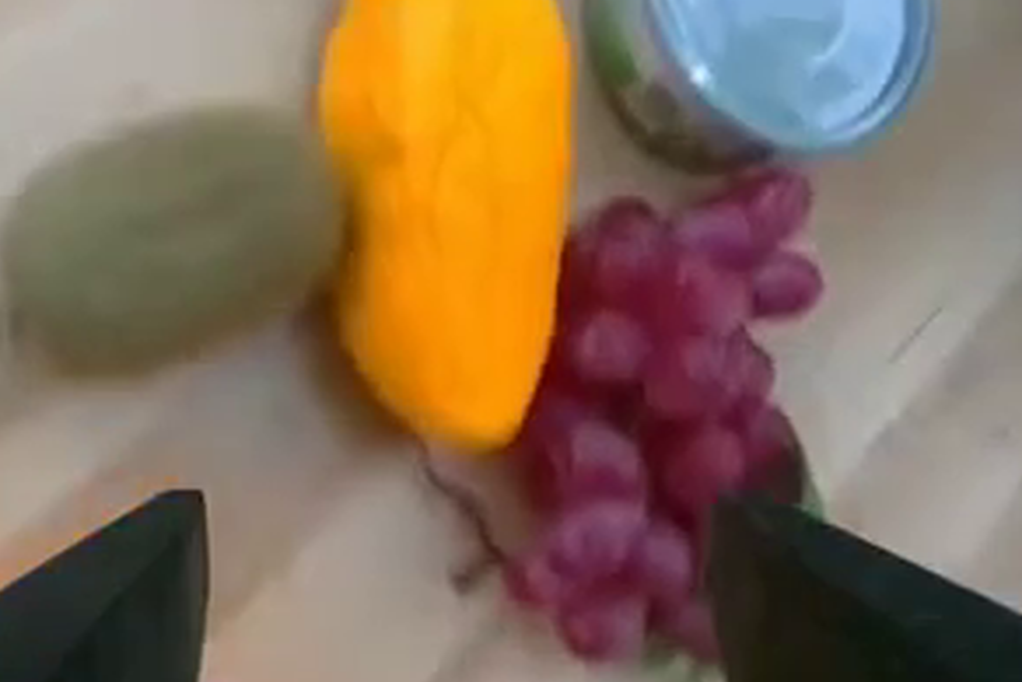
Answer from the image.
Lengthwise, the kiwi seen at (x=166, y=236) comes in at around 67 millimetres.
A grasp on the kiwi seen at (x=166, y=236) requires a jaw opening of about 44 millimetres.
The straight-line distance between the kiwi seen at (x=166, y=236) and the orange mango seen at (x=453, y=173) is 57 millimetres.
